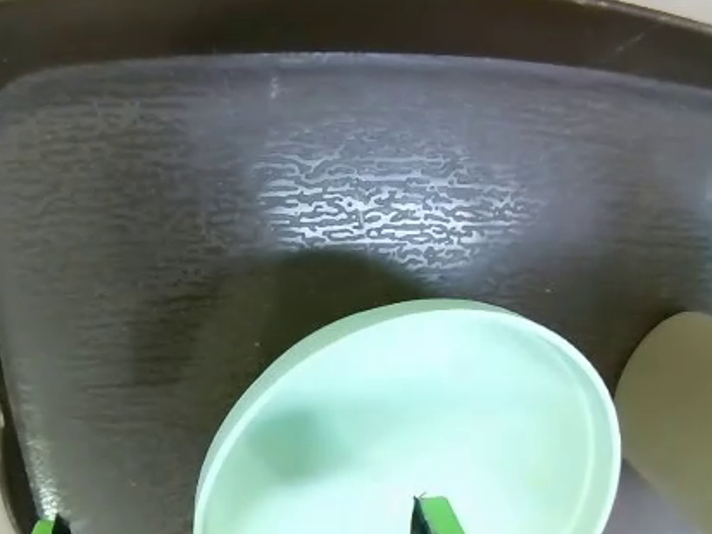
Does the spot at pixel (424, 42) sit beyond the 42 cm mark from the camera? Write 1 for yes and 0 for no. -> 0
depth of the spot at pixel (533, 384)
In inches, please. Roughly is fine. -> 7 in
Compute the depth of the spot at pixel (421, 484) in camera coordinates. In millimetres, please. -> 181 mm
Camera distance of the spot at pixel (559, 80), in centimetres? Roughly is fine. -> 19 cm
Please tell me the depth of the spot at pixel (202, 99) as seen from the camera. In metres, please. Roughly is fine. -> 0.16 m
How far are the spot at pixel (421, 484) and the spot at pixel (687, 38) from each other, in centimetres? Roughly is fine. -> 16 cm
